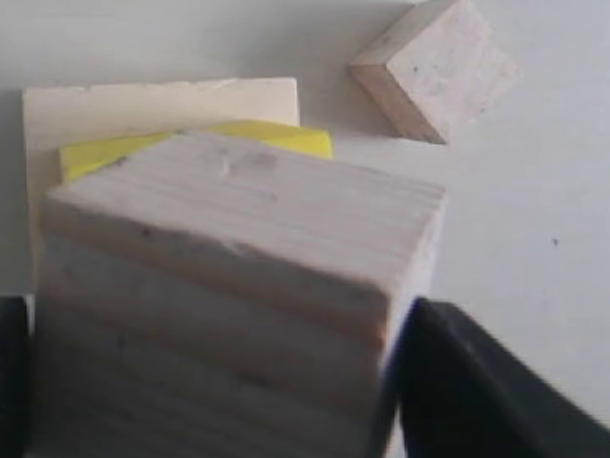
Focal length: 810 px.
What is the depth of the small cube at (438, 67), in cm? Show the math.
Physical span ~ 5.1 cm
Opposite edges: (384, 114), (488, 25)
Span in pixels = sqrt((488 - 384)**2 + (114 - 25)**2) = 137 px
Distance = focal length * physical span / span in pixels = 810 * 5.1 / 137 = 30.2 cm
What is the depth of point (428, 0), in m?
0.318
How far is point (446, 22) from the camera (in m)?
0.290
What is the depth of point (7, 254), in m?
0.306
